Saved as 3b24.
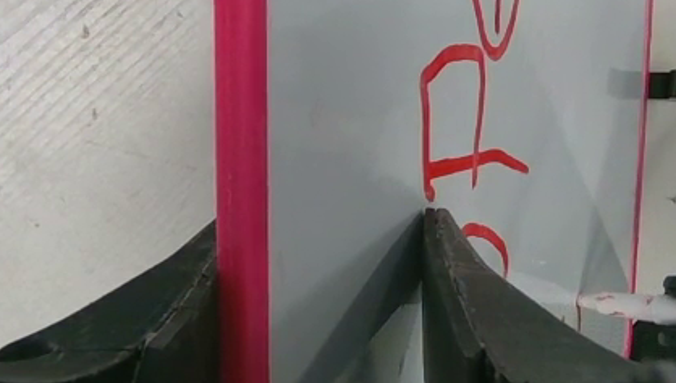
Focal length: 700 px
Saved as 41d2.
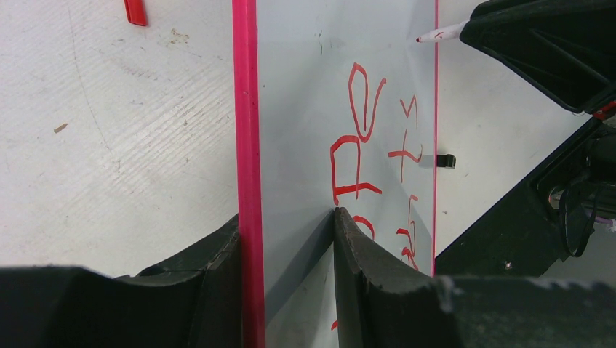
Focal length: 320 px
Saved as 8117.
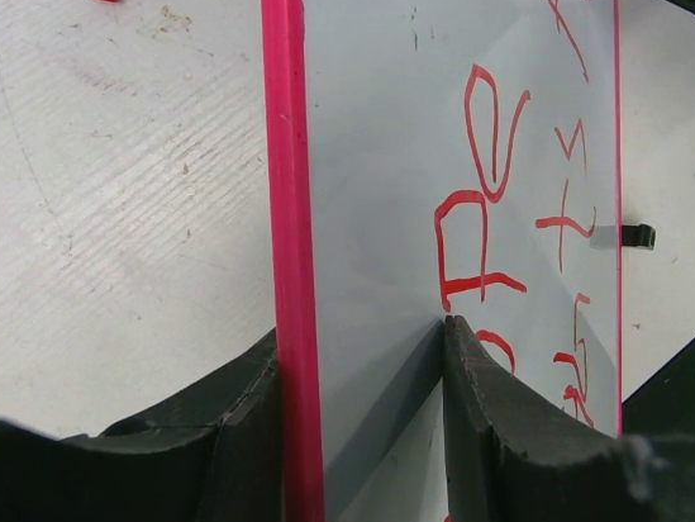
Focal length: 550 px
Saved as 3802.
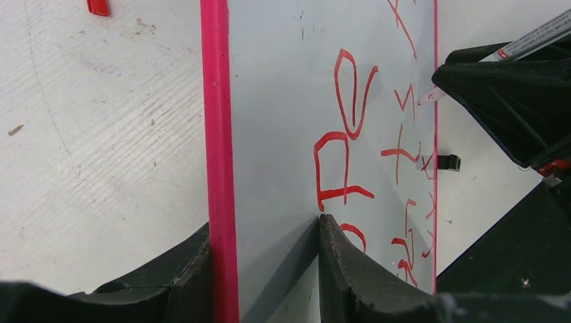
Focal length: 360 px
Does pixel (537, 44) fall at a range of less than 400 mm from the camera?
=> Yes
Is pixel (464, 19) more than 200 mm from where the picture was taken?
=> Yes
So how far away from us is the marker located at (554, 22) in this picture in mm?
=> Approx. 175 mm
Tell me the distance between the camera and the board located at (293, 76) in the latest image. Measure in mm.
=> Approx. 130 mm
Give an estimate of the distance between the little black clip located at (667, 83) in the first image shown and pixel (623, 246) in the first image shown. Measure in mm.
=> Approx. 81 mm
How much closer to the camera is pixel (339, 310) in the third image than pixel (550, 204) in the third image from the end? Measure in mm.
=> 290 mm
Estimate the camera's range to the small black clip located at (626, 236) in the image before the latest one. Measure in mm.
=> Approx. 327 mm
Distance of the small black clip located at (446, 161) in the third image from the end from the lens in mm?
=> Approx. 341 mm
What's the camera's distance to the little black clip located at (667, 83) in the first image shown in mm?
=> Approx. 328 mm
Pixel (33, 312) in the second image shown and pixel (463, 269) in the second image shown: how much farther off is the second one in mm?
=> Approx. 360 mm
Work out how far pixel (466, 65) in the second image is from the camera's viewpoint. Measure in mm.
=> Approx. 346 mm
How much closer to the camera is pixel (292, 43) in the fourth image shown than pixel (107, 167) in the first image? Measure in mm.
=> 167 mm
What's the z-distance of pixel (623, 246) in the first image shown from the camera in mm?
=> Approx. 334 mm
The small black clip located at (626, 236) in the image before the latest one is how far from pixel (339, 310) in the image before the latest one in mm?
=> Approx. 281 mm
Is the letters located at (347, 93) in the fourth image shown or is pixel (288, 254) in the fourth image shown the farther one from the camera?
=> The letters located at (347, 93) in the fourth image shown
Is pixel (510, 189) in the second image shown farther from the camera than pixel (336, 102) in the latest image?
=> Yes
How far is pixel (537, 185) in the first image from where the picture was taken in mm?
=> Approx. 218 mm
